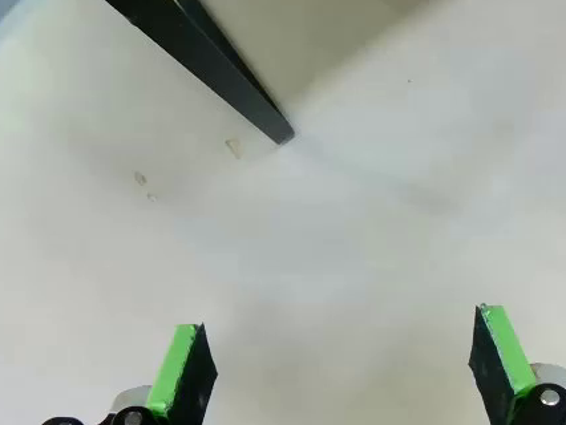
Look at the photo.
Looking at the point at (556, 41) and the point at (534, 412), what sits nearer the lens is the point at (534, 412).
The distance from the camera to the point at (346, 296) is 9.4 inches.
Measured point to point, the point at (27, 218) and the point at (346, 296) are 8.3 inches apart.
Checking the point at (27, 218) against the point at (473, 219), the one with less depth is the point at (473, 219).
